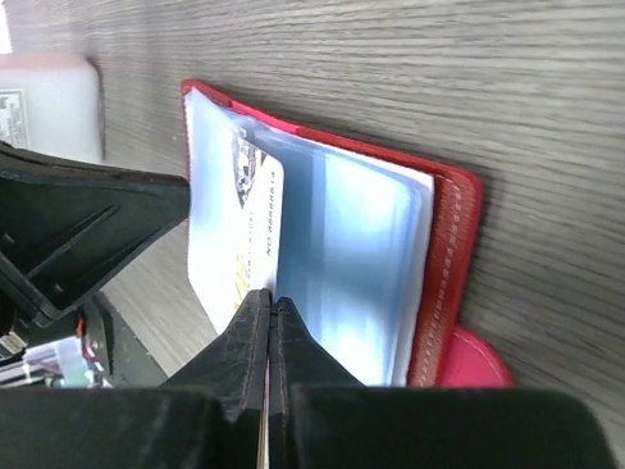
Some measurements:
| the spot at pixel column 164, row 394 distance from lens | 3 cm |
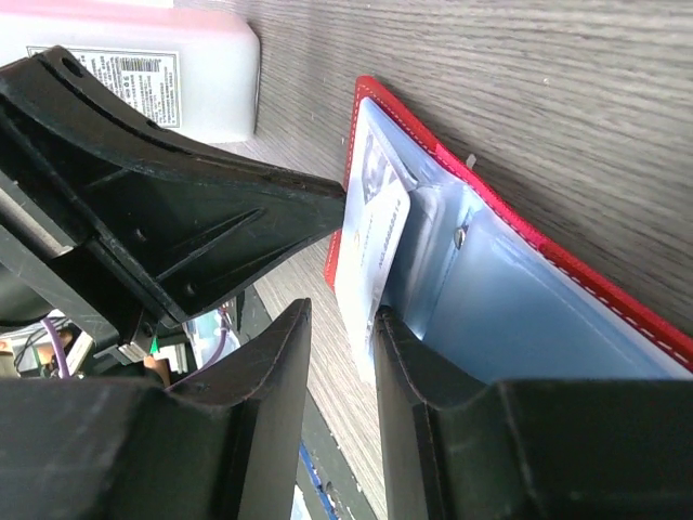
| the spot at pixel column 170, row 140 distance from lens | 16 cm |
